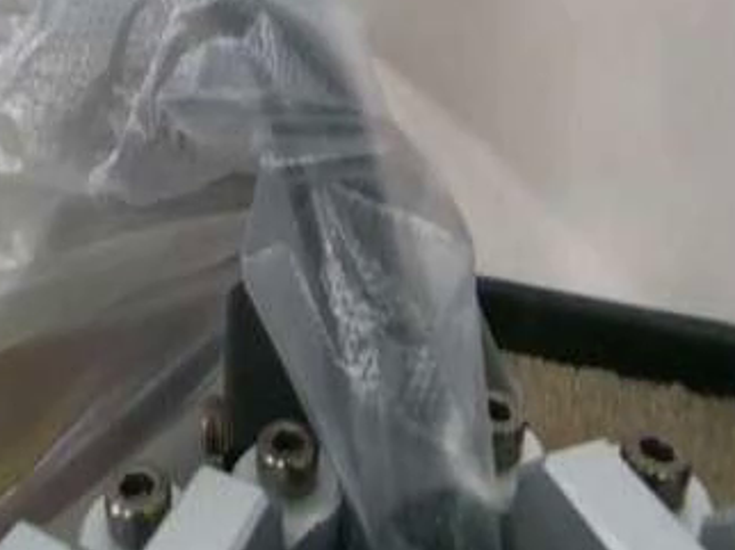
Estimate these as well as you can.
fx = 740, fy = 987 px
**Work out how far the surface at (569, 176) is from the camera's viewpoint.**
Approximately 483 mm

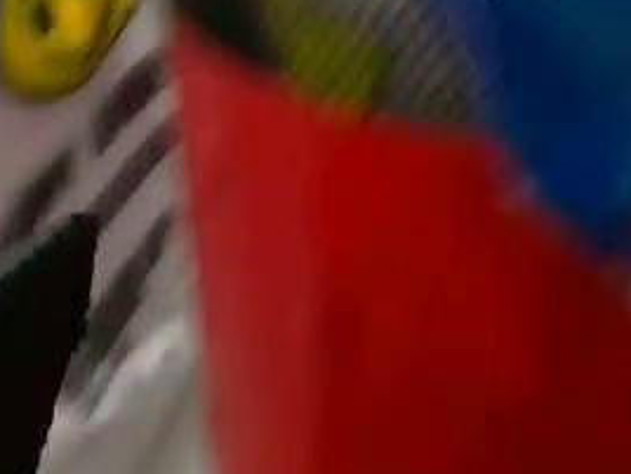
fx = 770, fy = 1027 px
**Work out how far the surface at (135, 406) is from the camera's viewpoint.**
Approximately 439 mm

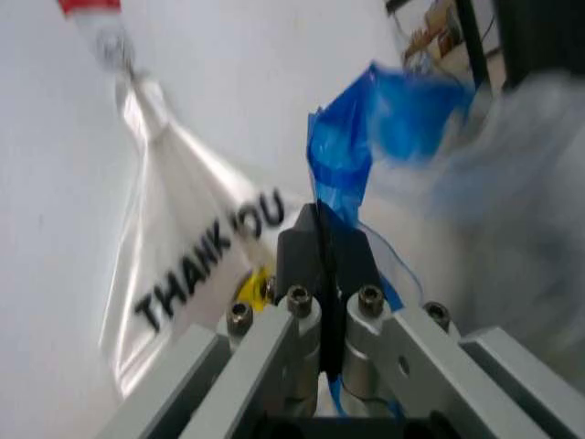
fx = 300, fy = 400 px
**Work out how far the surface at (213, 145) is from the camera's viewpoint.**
Approximately 389 mm

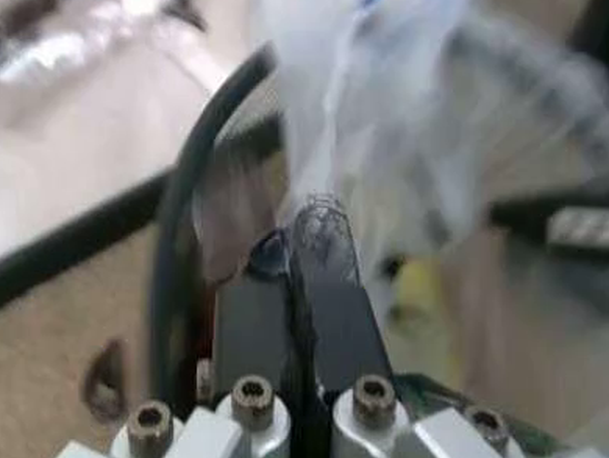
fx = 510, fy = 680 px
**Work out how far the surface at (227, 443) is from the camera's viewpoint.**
Approximately 75 mm

